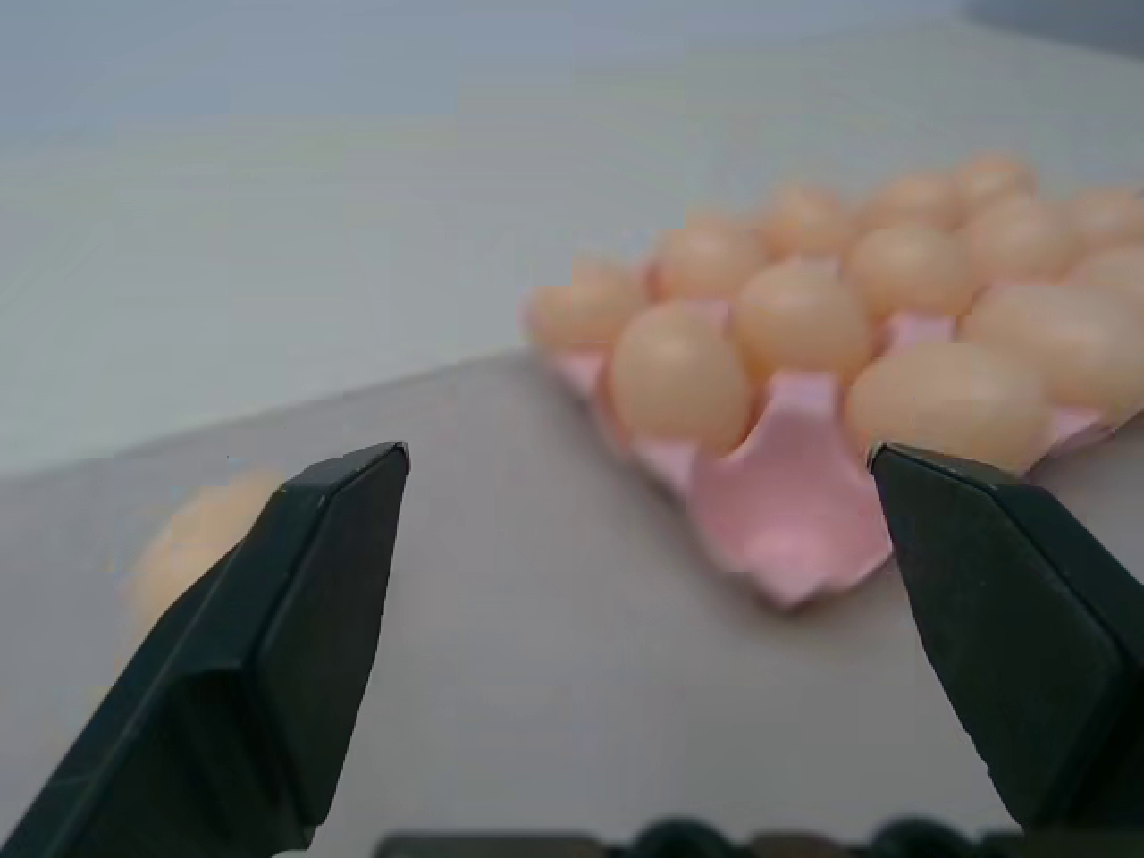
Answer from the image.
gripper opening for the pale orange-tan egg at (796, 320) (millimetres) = 40
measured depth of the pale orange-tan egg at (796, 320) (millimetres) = 201
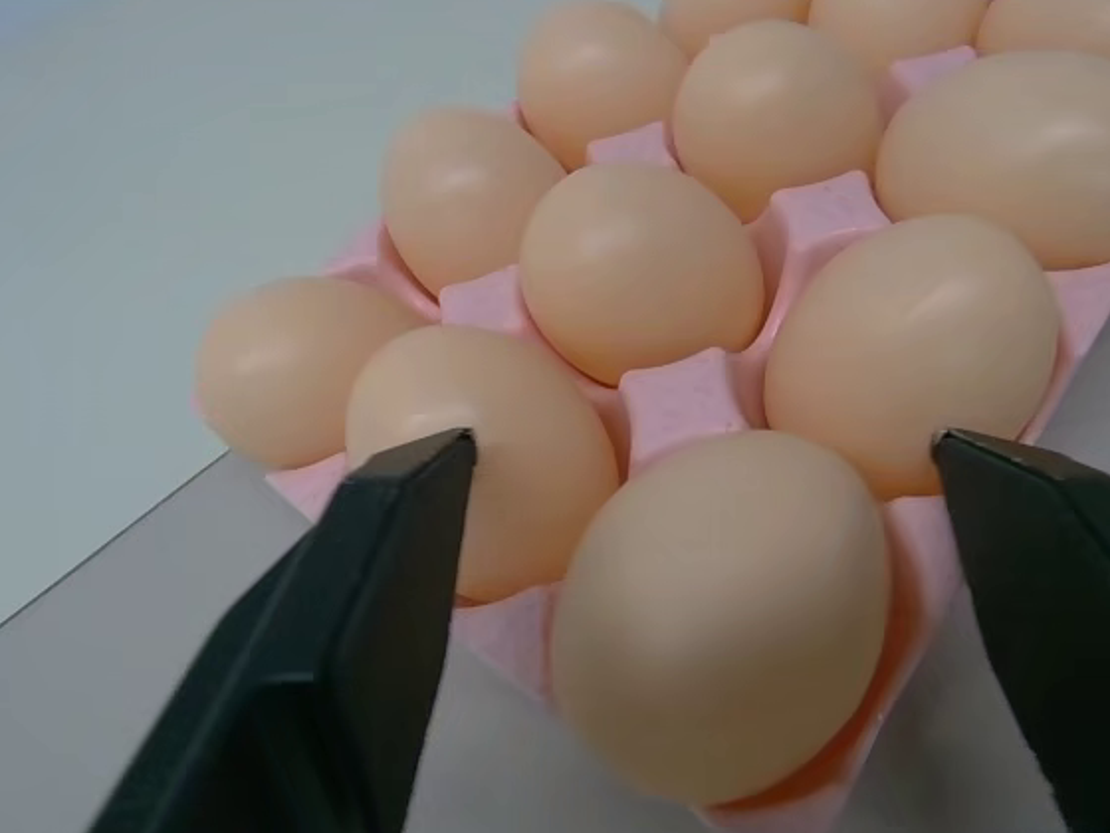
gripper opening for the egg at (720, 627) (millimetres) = 44
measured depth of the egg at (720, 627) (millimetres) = 83
